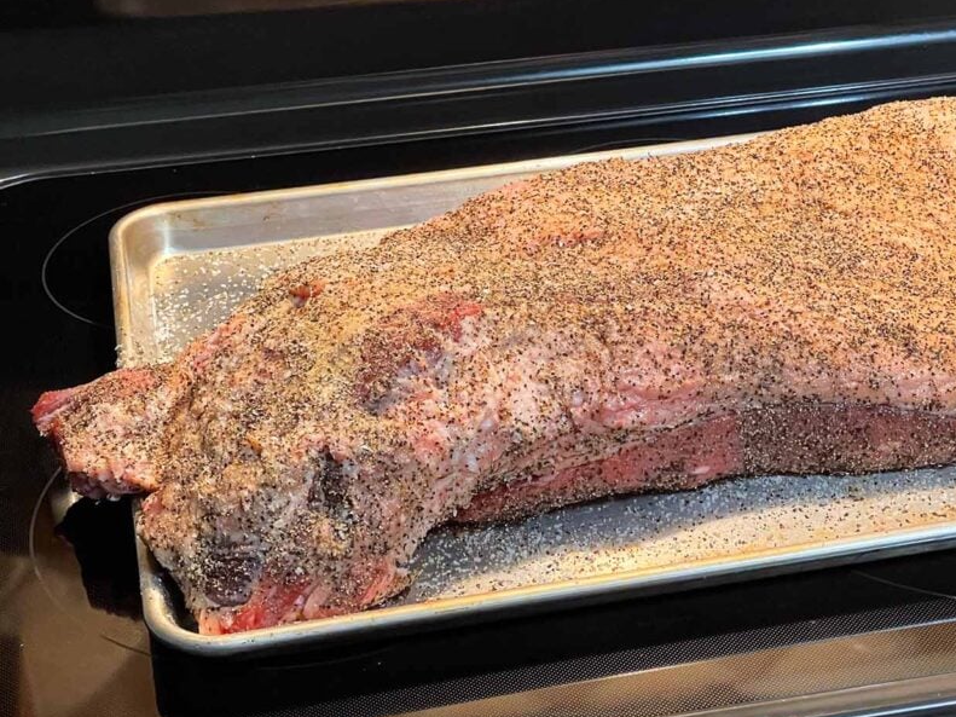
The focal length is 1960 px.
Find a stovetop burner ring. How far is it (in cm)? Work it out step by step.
Position in the image: (83, 226)
Endpoints: (44, 293), (219, 189)
Apparent span = √((219 - 44)² + (293 - 189)²) = 204 px
Real span ≈ 10.8 cm
Distance = focal length × real span / apparent span = 1960 × 10.8 / 204 = 103.8 cm
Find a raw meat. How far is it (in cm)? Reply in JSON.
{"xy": [649, 345], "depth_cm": 89.0}
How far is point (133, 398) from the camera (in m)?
0.900
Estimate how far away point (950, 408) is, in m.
0.905
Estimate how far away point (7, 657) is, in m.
0.844
